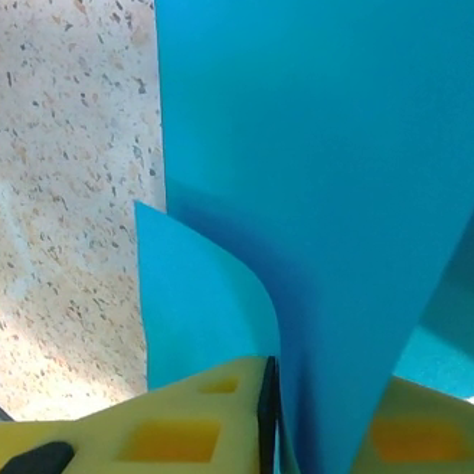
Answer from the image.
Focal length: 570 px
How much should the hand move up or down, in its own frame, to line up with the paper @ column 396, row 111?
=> up 42 mm
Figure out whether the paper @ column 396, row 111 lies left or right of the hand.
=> right
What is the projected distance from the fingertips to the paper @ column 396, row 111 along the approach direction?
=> ~15 mm
